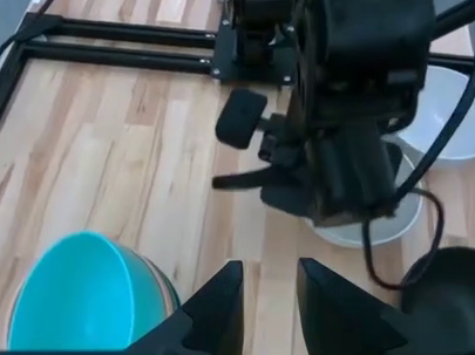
Prompt: How much more must the gripper move forward for its fingers to be level with the blue bowl @ (90,306), in metres?
Response: 0.178m

Prompt: Left or right: which way must the jaws travel to line up with the blue bowl @ (90,306)?
Response: left

Prompt: In the gripper's frame, what's the up/down move from the current aim to the blue bowl @ (90,306), in metres?
Response: down: 0.132m

